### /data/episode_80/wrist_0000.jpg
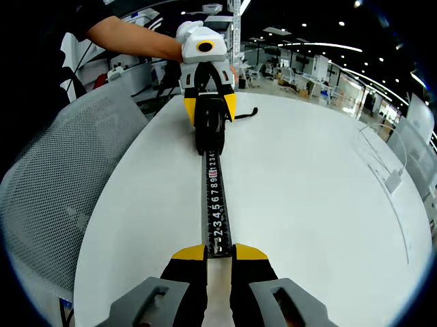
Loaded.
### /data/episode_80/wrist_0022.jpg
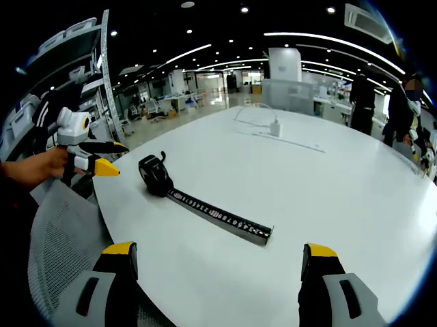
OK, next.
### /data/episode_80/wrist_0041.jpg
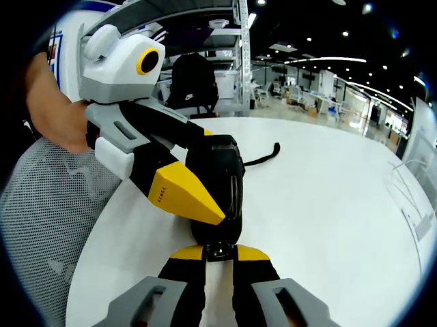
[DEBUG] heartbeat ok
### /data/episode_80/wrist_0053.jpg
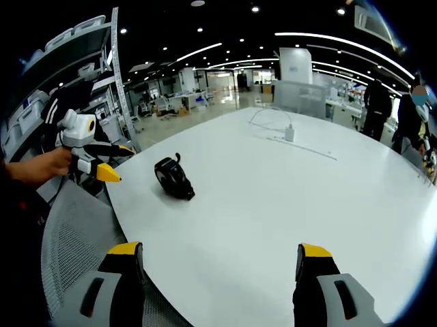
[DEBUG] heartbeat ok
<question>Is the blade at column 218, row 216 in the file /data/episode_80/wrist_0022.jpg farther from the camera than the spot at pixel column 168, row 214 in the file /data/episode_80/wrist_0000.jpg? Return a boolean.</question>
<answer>True</answer>
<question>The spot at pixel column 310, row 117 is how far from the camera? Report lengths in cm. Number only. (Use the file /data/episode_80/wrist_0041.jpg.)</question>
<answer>313.0</answer>
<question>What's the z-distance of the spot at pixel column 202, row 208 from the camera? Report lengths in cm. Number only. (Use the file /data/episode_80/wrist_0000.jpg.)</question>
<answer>15.9</answer>
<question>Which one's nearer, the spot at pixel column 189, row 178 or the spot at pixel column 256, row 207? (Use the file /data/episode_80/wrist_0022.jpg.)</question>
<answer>spot at pixel column 256, row 207</answer>
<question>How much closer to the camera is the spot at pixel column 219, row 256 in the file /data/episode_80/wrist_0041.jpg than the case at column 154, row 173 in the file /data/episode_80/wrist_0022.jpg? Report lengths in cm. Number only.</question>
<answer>17.8</answer>
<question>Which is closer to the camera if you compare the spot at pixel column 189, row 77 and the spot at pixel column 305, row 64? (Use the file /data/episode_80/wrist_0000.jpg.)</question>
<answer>spot at pixel column 189, row 77</answer>
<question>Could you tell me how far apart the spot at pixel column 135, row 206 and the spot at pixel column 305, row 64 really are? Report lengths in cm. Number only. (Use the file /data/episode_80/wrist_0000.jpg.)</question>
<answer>647.7</answer>
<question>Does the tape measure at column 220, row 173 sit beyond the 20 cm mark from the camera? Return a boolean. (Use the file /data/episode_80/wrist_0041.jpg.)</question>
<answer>False</answer>
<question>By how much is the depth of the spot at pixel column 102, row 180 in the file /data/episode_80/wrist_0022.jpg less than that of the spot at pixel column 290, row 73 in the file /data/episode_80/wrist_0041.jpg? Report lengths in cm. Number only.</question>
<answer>376.7</answer>
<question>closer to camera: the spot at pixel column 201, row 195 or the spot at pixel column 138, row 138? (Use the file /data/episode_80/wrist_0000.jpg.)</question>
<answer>spot at pixel column 201, row 195</answer>
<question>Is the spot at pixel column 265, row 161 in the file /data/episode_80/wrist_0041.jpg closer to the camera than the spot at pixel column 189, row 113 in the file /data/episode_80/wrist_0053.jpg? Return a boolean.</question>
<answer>True</answer>
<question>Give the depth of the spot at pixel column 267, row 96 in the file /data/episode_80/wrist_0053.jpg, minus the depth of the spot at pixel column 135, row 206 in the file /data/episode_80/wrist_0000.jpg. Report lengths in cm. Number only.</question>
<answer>479.0</answer>
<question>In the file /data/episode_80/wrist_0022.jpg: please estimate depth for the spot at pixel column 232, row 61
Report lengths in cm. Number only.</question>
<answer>473.6</answer>
